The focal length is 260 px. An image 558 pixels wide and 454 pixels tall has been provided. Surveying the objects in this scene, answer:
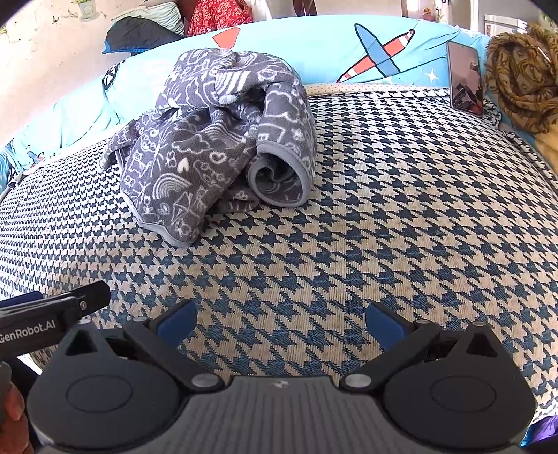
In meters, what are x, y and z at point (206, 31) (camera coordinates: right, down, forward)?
(-0.401, -1.150, 1.027)

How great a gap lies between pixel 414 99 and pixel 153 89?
560 mm

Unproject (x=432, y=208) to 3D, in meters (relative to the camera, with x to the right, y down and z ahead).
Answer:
(0.143, -0.032, 0.214)

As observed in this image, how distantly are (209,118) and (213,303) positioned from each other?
0.669 ft

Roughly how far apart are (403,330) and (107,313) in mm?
244

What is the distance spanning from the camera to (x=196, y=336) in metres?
0.179

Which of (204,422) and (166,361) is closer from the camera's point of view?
(204,422)

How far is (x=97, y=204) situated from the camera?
342mm

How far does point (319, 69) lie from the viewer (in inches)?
16.69

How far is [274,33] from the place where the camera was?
392mm

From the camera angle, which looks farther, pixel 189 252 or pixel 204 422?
pixel 189 252

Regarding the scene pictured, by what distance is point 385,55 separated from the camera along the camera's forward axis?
0.381 meters

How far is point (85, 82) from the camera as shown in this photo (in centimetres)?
109.5

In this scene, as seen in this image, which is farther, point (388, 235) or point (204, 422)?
point (388, 235)

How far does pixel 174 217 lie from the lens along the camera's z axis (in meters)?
0.233

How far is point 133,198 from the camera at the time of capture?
11.63 inches

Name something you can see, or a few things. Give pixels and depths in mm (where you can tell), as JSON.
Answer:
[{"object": "phone", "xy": [466, 79], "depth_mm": 335}, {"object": "brown patterned scarf", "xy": [523, 77]}]

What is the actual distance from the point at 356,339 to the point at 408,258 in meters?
0.077
